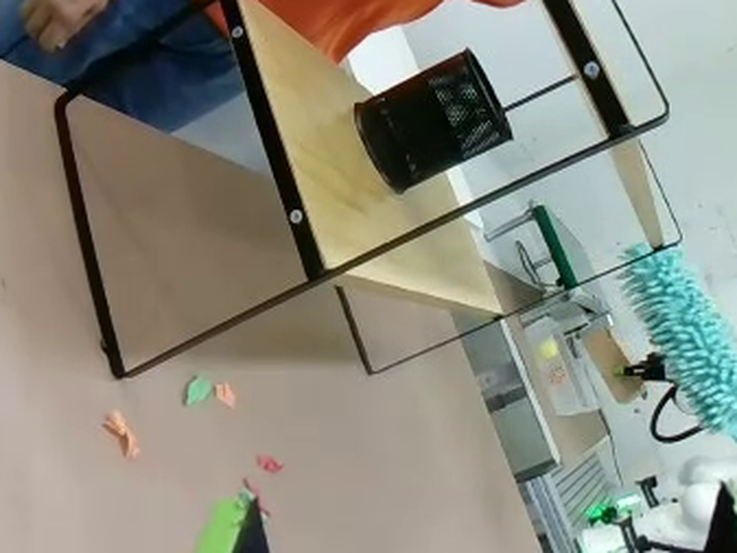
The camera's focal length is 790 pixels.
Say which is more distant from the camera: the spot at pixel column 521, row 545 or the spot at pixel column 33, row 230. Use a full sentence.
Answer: Of the spot at pixel column 521, row 545 and the spot at pixel column 33, row 230, the camera is farther from the spot at pixel column 521, row 545.
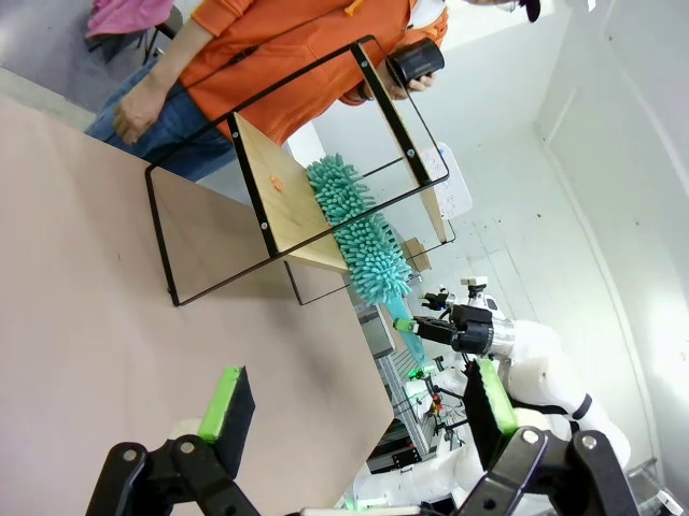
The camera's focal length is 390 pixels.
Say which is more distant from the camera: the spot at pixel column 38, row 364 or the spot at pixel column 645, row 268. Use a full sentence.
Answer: Of the spot at pixel column 38, row 364 and the spot at pixel column 645, row 268, the camera is farther from the spot at pixel column 645, row 268.
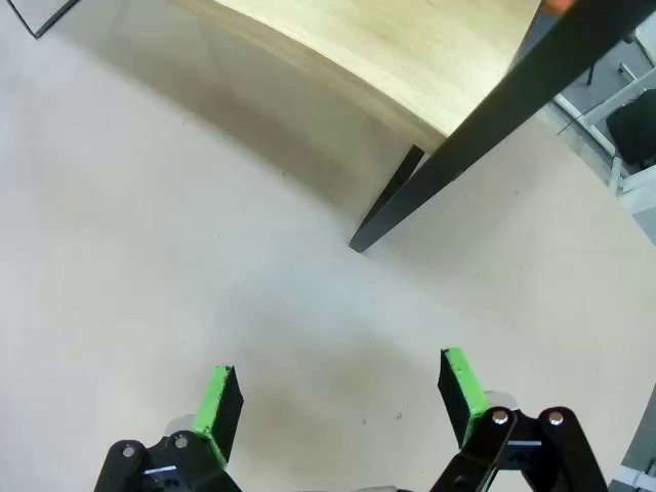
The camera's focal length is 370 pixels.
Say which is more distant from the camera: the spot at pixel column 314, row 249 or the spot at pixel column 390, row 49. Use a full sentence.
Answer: Of the spot at pixel column 314, row 249 and the spot at pixel column 390, row 49, the camera is farther from the spot at pixel column 314, row 249.
